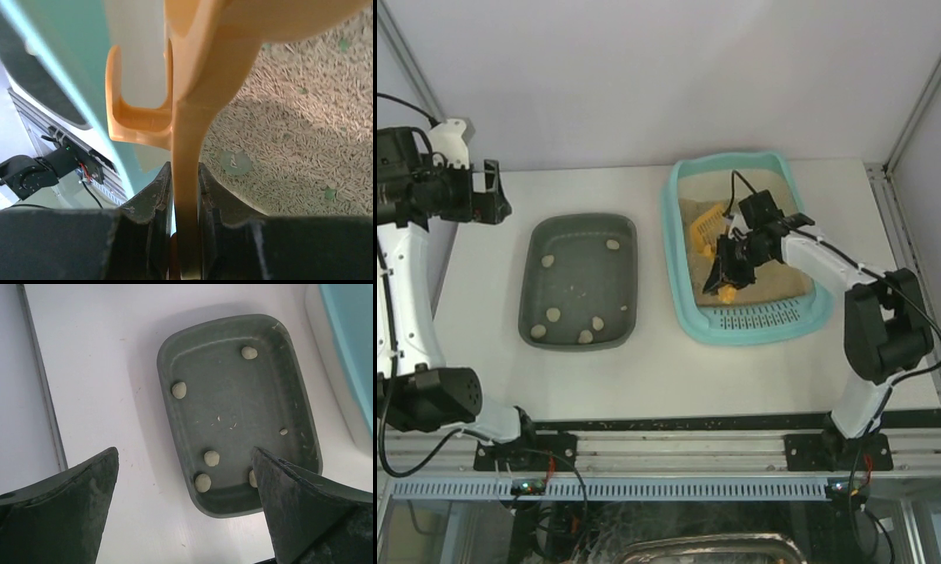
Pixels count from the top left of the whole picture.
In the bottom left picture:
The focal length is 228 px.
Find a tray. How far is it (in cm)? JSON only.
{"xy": [233, 383], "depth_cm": 47.4}
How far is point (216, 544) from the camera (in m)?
0.467
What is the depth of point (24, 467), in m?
0.384
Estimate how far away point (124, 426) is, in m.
0.465
